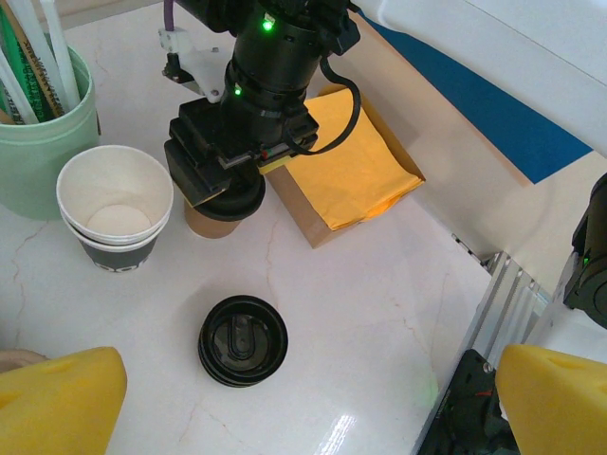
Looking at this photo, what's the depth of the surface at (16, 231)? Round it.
38 centimeters
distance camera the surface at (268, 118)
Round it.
27 centimeters
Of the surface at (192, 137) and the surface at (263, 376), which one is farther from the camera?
The surface at (263, 376)
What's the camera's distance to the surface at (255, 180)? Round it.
39 centimeters
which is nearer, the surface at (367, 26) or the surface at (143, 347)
The surface at (143, 347)
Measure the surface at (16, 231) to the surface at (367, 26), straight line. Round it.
54 centimeters
